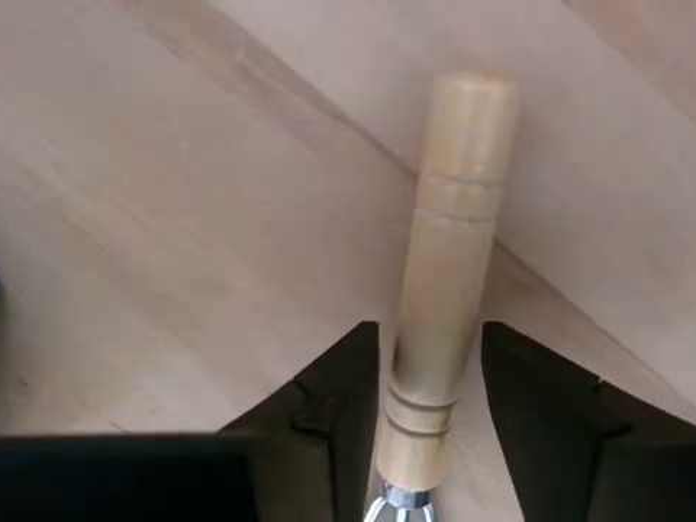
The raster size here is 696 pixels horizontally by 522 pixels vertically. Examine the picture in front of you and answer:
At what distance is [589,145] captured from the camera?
9.9 cm

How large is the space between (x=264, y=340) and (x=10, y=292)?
0.229ft

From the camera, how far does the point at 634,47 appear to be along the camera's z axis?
0.093 metres

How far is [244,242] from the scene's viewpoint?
4.65 inches

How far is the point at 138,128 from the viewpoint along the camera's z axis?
0.117 meters

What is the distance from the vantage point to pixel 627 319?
0.345 feet

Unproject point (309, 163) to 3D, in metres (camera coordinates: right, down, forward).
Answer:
(-0.009, -0.023, 0.111)

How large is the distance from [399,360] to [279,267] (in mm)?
38

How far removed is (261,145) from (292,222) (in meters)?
0.019

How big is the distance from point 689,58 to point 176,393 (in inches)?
5.78

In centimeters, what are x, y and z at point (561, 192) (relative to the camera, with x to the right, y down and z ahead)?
(4.8, -1.6, 10.2)

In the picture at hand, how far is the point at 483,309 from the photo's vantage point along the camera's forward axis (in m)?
0.111

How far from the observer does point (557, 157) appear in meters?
0.101

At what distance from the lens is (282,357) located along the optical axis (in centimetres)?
12.3

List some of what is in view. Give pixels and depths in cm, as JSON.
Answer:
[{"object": "hand rake", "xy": [448, 276], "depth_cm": 9.5}]

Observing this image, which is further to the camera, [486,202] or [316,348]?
[316,348]

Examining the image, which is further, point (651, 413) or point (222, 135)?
point (222, 135)

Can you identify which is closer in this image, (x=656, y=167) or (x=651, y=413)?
(x=651, y=413)
